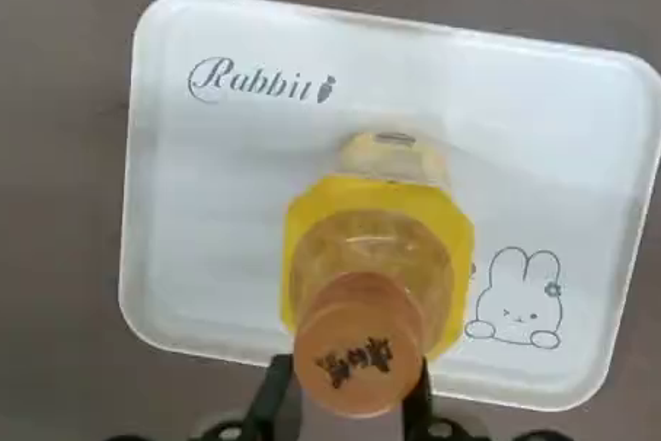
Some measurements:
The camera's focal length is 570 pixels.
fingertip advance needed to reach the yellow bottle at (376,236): 1 centimetre.
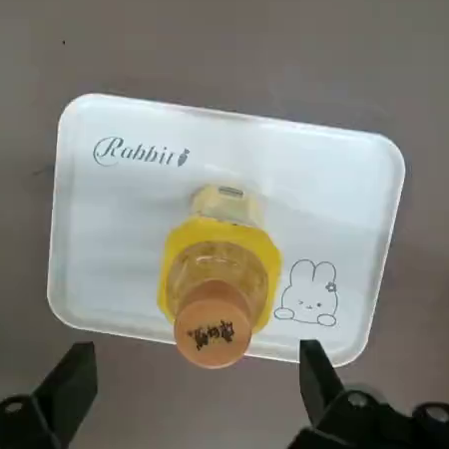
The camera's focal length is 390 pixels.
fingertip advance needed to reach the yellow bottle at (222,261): 2 centimetres.
